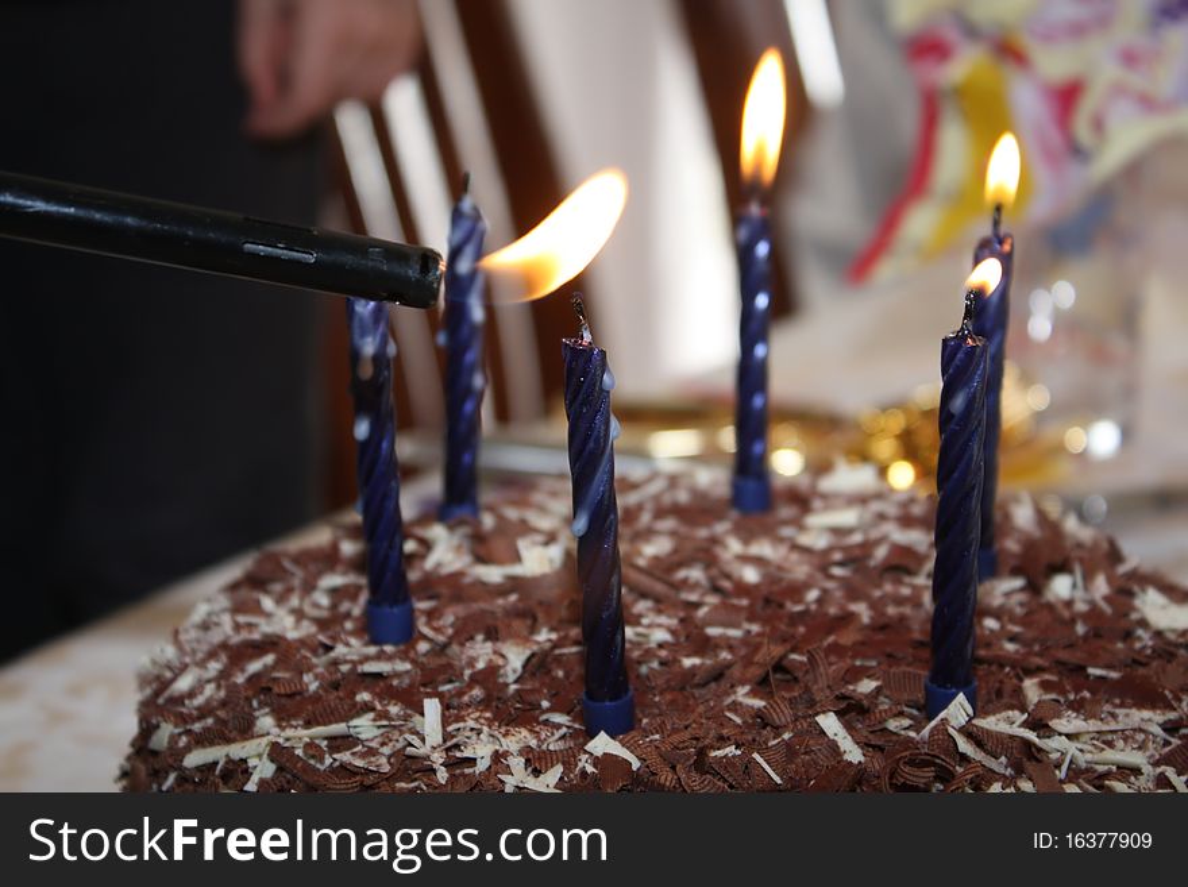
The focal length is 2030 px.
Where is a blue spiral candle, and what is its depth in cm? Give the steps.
Location: (957, 502)
Edge pixels: (937, 713), (978, 267)
Span in pixels = sqrt((978 - 937)**2 + (713 - 267)**2) = 448 px
Physical span ~ 6.8 cm
Distance from the camera = focal length * physical span / span in pixels = 2030 * 6.8 / 448 = 30.8 cm
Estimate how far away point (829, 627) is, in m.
0.355
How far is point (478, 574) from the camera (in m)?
0.382
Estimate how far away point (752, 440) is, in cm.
40.3
